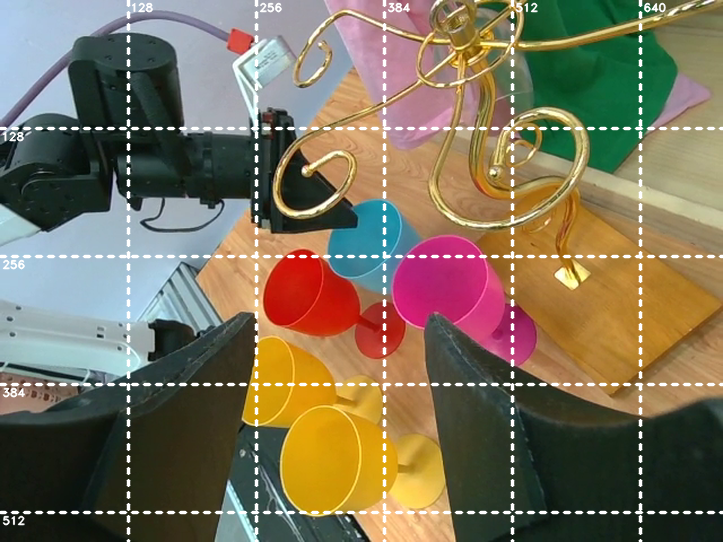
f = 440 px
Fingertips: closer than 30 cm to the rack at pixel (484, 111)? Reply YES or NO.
YES.
